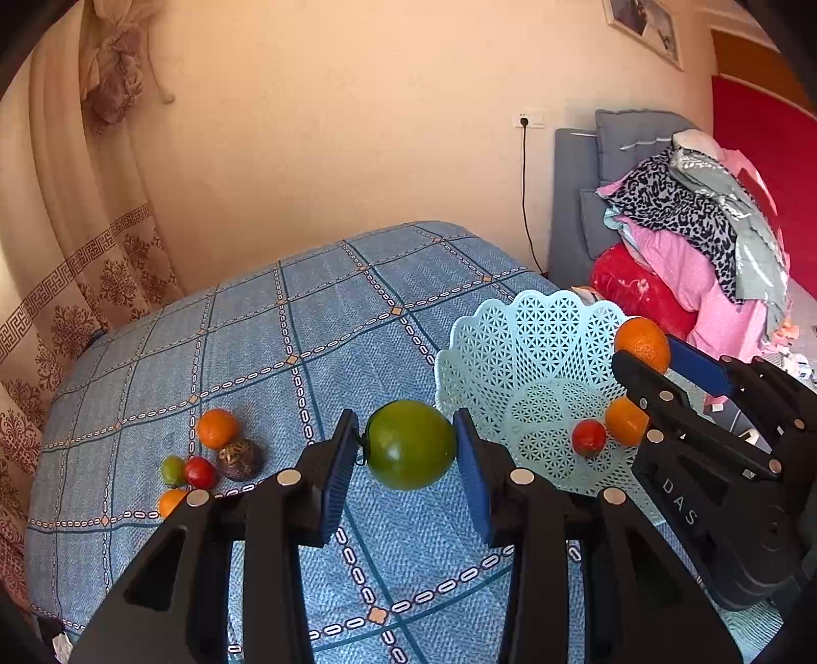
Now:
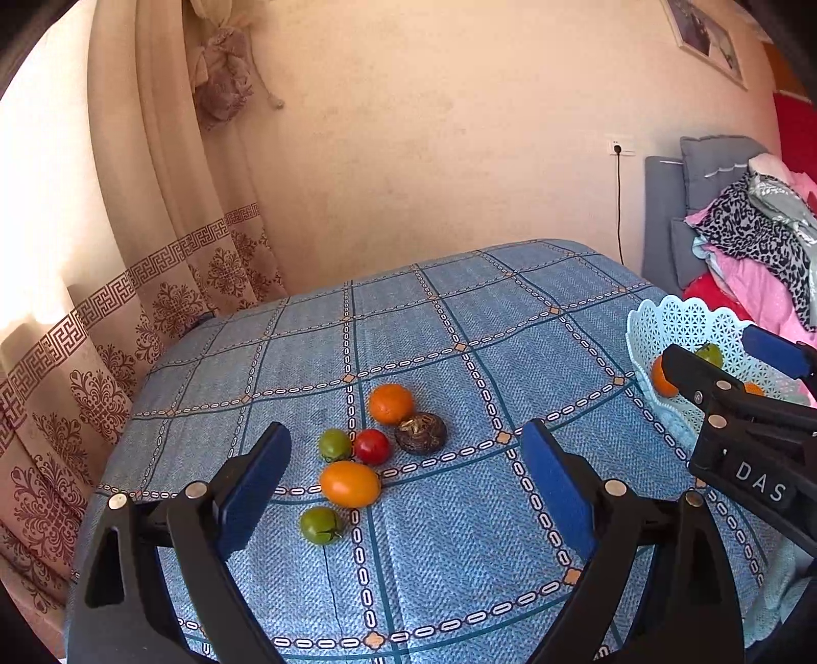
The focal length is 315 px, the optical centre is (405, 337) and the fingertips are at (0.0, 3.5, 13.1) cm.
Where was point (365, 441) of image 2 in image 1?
[193, 468]
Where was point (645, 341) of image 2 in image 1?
[487, 348]
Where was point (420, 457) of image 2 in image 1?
[240, 483]
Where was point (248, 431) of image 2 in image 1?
[119, 458]
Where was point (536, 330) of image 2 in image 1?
[371, 336]
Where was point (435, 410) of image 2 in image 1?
[256, 433]
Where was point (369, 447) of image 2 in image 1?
[196, 474]
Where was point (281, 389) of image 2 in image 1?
[142, 413]
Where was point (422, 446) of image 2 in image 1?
[237, 473]
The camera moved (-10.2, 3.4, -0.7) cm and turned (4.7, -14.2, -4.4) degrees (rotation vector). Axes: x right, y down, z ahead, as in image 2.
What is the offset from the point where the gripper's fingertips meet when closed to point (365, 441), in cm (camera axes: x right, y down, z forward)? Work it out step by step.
In image 1: (193, 468)
Lens distortion: too large to triangulate
Estimated depth ≈ 23.6 cm
Right of the camera ≈ -3.1 cm
Down from the camera ≈ 8.2 cm
From the fingertips = (right, down, depth) - fingertips = (-3.1, 8.2, 23.6) - (0.0, 3.5, 13.1) = (-3.1, 4.7, 10.5) cm
Is that point where the fingertips would close? no
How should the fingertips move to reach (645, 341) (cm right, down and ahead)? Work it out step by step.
In image 1: (487, 348)
Lens distortion: too large to triangulate
Estimated depth ≈ 23.6 cm
Right of the camera ≈ 23.0 cm
Down from the camera ≈ 0.4 cm
From the fingertips = (right, down, depth) - fingertips = (23.0, 0.4, 23.6) - (0.0, 3.5, 13.1) = (23.0, -3.1, 10.5) cm
Is that point where the fingertips would close? no
